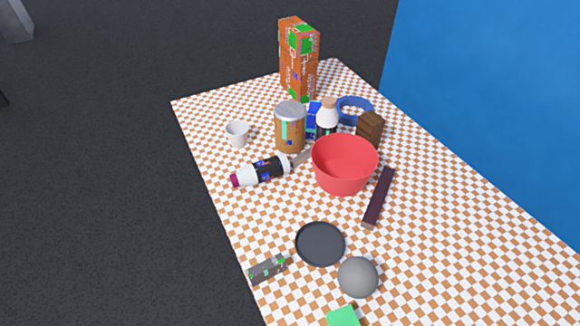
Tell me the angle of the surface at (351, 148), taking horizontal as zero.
79°
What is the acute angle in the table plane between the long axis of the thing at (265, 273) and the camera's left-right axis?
29°
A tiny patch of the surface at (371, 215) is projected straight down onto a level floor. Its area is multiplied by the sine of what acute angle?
90°
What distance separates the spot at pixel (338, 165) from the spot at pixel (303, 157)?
8.3 centimetres
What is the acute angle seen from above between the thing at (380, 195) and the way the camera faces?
27°
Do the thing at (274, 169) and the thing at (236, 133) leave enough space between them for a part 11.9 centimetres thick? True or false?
false
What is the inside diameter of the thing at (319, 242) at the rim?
9.1 centimetres
